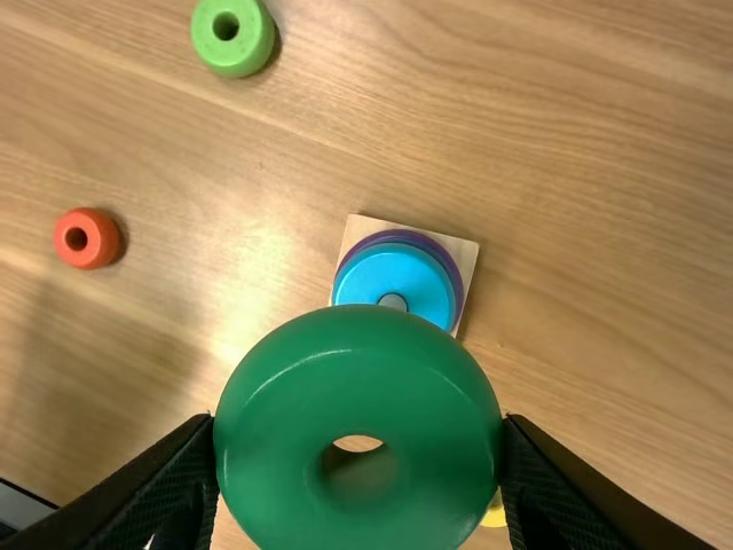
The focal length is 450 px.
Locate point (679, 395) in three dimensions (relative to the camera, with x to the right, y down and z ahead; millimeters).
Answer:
(207, 77, 283)

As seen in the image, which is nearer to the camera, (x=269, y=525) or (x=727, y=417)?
(x=269, y=525)

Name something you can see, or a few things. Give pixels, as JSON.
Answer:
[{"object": "dark green ring", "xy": [357, 345]}, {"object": "peg", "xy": [393, 300]}, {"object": "light blue ring", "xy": [401, 274]}]

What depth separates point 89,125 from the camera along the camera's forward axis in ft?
1.03

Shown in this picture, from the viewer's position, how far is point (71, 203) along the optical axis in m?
0.32

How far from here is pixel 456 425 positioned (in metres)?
0.08

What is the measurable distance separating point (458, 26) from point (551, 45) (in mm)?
58

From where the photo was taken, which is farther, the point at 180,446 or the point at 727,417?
the point at 727,417

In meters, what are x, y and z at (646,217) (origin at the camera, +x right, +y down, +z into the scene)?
(0.178, -0.037, 0.273)

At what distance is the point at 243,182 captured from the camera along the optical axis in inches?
12.02

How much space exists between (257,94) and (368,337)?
0.866 feet

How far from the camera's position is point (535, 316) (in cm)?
29.0

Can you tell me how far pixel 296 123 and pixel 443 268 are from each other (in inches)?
5.68

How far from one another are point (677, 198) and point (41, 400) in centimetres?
47.5

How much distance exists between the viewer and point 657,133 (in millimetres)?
267

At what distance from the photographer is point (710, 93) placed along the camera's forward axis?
0.26m

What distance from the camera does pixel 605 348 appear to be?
0.29m

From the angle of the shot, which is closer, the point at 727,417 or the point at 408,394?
the point at 408,394
